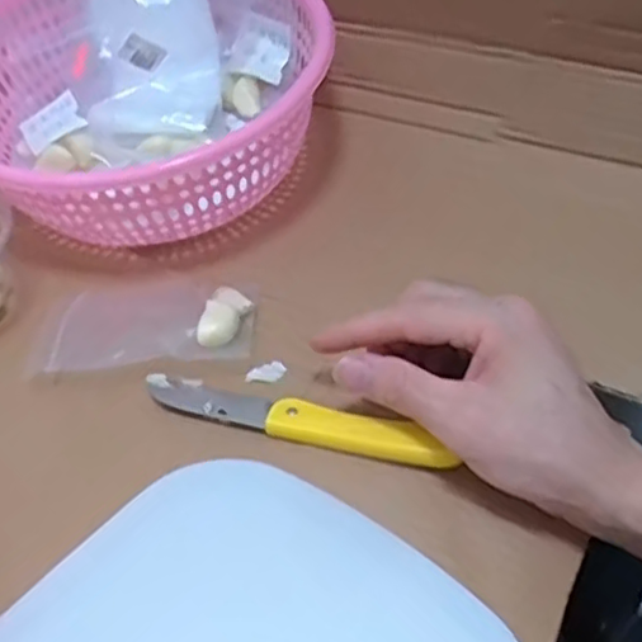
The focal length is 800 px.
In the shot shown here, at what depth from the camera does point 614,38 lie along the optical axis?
1.664 ft

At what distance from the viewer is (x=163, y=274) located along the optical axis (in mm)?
514

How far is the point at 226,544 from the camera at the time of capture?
0.361 meters

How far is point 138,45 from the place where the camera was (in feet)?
1.865

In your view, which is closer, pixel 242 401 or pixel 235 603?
pixel 235 603

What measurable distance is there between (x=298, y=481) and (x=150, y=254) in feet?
0.718

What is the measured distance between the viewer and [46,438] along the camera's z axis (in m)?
0.423

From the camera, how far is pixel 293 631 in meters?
0.336

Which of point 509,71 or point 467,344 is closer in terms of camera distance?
point 467,344

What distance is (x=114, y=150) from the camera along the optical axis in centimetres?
55.3

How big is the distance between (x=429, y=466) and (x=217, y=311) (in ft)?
0.508

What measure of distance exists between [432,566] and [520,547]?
0.048 m

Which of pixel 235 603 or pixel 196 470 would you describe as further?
pixel 196 470

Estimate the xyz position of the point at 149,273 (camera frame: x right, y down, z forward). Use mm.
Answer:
(-106, -29, 514)

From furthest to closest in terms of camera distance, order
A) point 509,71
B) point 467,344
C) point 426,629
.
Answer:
point 509,71 → point 467,344 → point 426,629

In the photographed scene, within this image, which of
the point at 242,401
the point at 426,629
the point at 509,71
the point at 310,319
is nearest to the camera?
the point at 426,629

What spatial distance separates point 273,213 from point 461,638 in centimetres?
32.0

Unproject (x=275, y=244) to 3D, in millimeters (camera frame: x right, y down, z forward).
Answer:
(-28, -49, 528)

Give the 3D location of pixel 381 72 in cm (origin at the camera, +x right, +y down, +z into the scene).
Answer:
(4.4, -17.8, 59.6)

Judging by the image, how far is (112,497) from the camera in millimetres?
395

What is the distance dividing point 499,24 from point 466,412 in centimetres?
30.6

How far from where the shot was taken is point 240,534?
0.364 metres

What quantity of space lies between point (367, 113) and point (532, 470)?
34.4 cm
